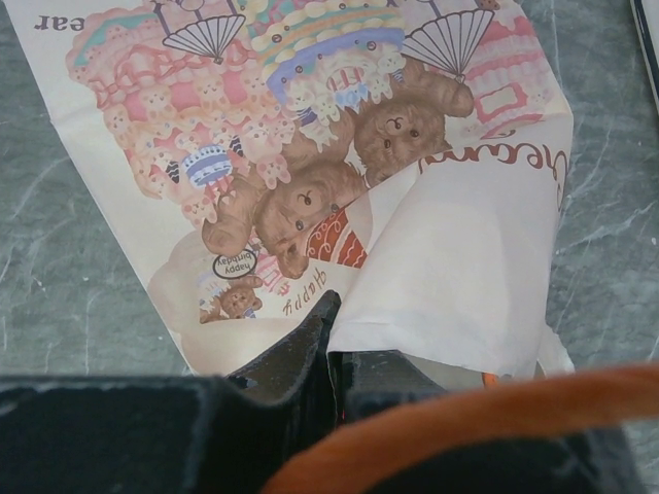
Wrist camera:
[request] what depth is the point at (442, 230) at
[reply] 0.14 metres.
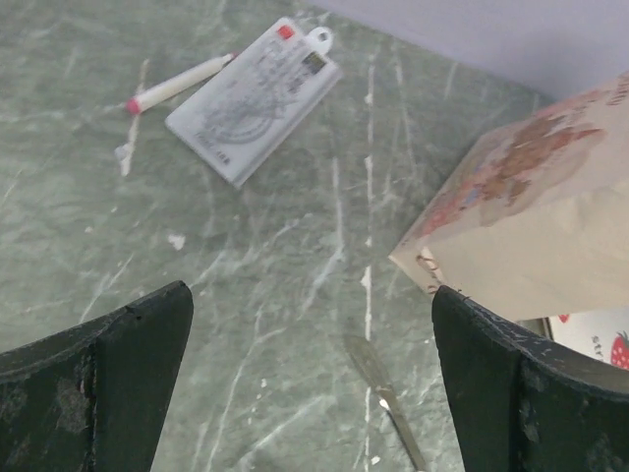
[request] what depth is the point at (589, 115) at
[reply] 0.32 metres.
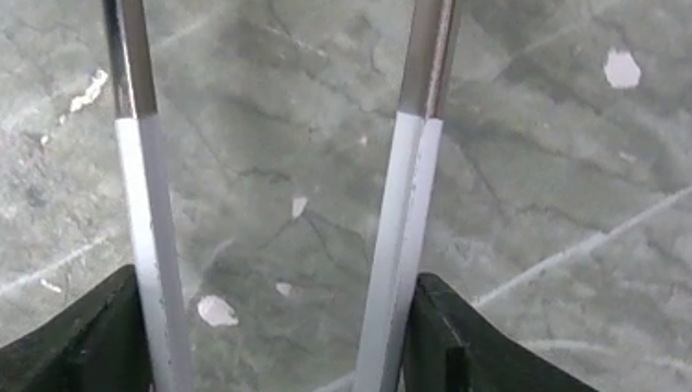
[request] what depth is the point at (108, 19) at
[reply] 0.15 metres.
